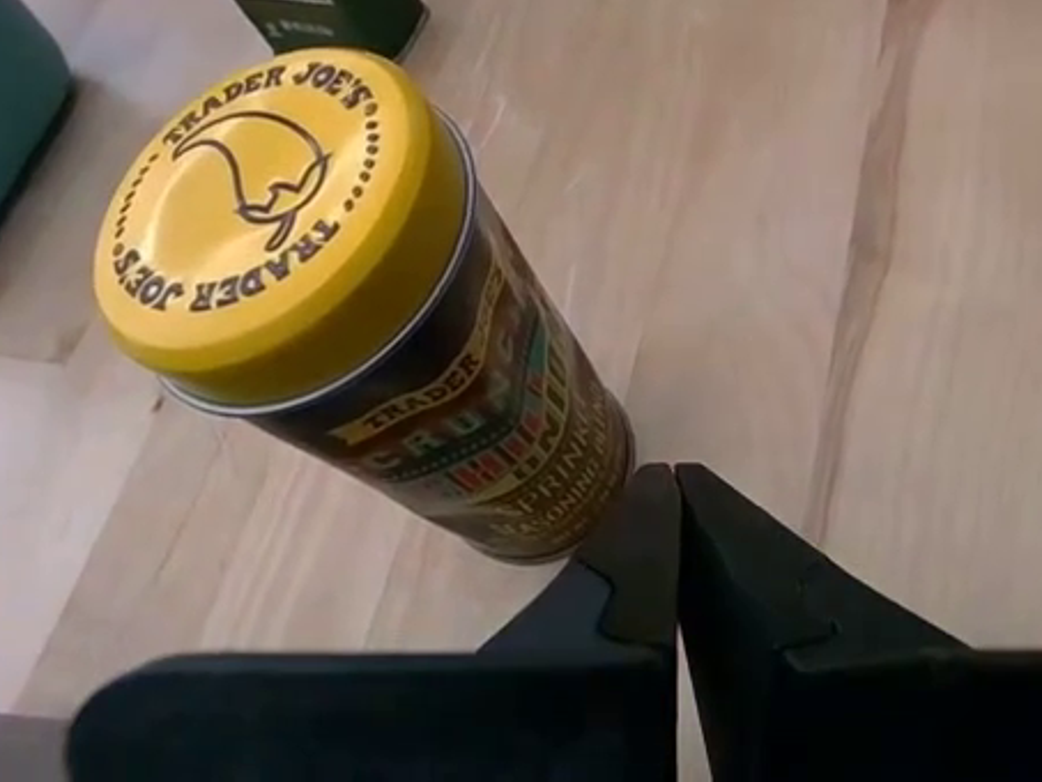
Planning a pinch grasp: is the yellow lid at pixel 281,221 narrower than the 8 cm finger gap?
Yes
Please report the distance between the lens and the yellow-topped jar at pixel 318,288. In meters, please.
From the viewpoint of this photo, the yellow-topped jar at pixel 318,288 is 0.080 m away.
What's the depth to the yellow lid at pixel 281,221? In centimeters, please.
Looking through the camera, the yellow lid at pixel 281,221 is about 8.5 cm away.
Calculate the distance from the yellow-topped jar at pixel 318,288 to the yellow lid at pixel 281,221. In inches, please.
Measured in 3D, the distance from the yellow-topped jar at pixel 318,288 to the yellow lid at pixel 281,221 is 0.5 in.
